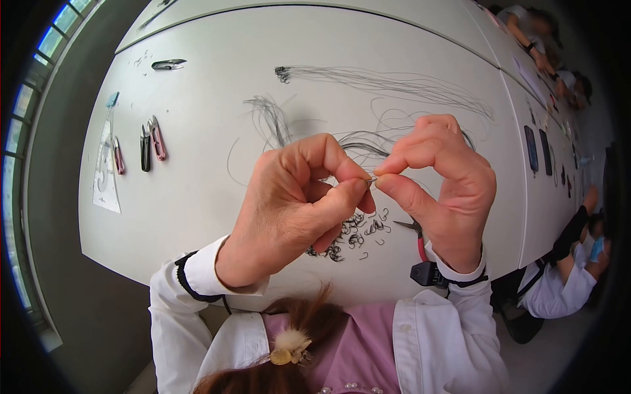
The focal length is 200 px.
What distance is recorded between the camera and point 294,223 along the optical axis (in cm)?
11.2

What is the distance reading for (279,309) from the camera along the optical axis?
0.846 feet

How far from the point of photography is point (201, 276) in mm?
128

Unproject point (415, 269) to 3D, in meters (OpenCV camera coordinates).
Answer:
(0.137, 0.100, 0.230)

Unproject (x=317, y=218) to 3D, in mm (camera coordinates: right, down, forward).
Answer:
(3, 14, 110)

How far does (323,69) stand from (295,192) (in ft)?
0.871

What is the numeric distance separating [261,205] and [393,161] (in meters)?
0.081

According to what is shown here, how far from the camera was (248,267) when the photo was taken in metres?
0.110

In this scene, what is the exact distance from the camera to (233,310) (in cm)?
26.8

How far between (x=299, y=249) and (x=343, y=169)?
55mm

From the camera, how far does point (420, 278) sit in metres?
0.220

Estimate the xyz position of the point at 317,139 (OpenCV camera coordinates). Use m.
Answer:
(0.003, -0.033, 0.122)

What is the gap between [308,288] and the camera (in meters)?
0.272

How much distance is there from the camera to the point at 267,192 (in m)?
0.114

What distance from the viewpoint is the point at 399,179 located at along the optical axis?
0.112m
